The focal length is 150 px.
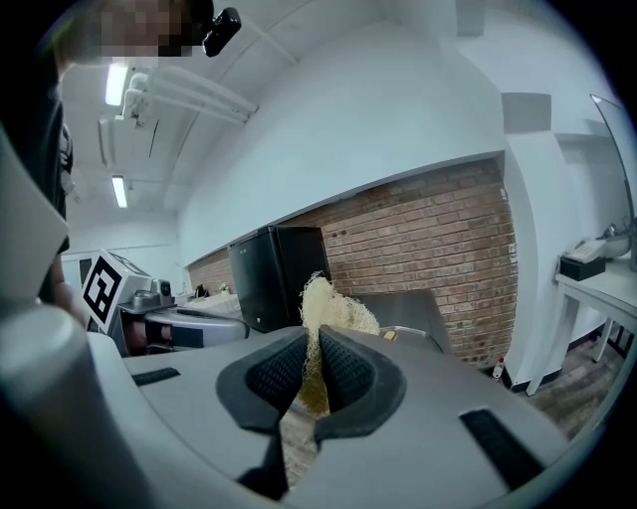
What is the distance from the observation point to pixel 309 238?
0.751m

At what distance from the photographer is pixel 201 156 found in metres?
1.957

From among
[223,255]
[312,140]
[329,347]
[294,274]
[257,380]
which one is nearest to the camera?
[257,380]

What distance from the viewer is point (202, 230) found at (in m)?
2.109

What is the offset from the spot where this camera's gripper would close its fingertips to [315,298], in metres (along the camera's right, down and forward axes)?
(0.006, -0.016, 0.006)

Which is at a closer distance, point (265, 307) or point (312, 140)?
point (265, 307)

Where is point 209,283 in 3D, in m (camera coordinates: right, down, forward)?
(-2.003, 0.619, 2.421)

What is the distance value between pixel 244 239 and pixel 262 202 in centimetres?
71.3

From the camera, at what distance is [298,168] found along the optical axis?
101.8 centimetres

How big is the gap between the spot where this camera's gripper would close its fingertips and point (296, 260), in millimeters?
549

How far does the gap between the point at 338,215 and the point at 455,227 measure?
29.05 inches

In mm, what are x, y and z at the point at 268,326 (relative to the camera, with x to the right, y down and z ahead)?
(-230, 362, 650)

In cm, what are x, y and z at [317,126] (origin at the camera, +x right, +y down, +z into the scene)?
(0.3, -90.5, 90.5)

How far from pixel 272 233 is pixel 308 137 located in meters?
0.864

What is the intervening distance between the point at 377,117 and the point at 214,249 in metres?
2.299

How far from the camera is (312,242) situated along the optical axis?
2.517ft

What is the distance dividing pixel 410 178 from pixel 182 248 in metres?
4.522

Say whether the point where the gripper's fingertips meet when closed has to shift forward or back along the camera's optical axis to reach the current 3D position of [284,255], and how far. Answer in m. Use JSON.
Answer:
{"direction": "forward", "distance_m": 0.491}

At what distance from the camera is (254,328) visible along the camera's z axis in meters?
0.724

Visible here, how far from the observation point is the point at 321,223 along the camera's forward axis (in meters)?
1.112

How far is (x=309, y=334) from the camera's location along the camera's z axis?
0.102m

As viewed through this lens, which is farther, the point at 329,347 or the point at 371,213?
the point at 371,213

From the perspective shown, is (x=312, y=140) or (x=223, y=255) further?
(x=223, y=255)

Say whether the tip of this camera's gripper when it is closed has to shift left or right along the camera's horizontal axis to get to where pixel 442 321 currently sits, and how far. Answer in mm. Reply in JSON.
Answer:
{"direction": "right", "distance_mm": 472}

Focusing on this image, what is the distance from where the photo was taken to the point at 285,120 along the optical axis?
41.48 inches

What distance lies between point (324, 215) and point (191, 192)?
3126 millimetres

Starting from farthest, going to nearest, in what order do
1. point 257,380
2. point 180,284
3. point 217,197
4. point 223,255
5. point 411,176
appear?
point 180,284 > point 223,255 > point 217,197 > point 411,176 > point 257,380
